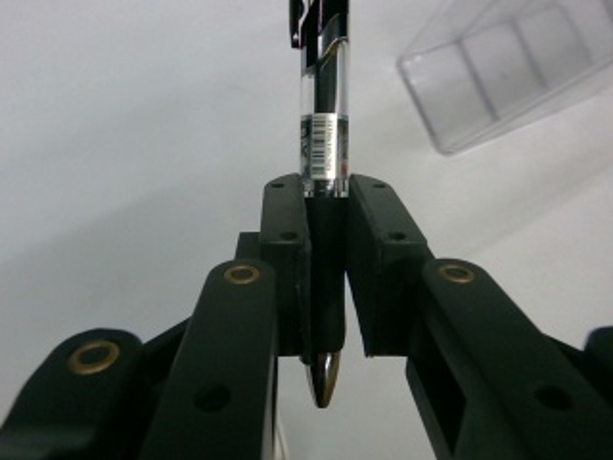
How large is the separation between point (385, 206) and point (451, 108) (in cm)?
16.0

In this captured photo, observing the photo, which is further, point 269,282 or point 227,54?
point 227,54

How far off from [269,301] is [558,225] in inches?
8.57

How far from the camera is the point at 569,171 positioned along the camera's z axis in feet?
0.781

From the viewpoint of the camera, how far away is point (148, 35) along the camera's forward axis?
195mm

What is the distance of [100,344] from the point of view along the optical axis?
6.2cm

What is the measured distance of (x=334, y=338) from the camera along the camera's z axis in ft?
0.330

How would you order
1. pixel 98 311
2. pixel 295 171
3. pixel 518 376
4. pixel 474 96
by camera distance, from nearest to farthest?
pixel 518 376, pixel 98 311, pixel 295 171, pixel 474 96

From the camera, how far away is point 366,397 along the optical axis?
0.190 metres

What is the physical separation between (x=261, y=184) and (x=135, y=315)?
0.080 m

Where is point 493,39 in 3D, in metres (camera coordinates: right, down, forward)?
(0.108, -0.110, 0.241)

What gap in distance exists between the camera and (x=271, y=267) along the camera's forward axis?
0.077m

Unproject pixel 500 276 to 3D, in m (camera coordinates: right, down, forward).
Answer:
(0.100, 0.024, 0.217)

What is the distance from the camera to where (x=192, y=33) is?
0.200 metres

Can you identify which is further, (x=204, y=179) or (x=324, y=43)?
(x=204, y=179)

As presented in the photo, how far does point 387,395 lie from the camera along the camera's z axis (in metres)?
0.193

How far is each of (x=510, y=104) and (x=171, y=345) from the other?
23.3 cm

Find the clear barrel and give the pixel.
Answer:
(322,115)
